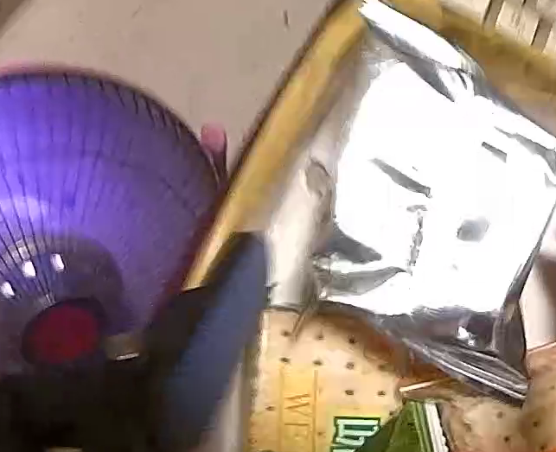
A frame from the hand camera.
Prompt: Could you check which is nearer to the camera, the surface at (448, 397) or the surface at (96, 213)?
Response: The surface at (448, 397).

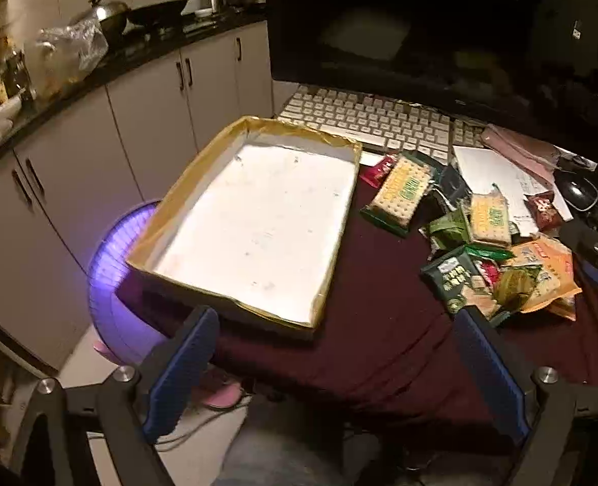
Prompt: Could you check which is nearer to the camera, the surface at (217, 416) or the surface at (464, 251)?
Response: The surface at (464, 251).

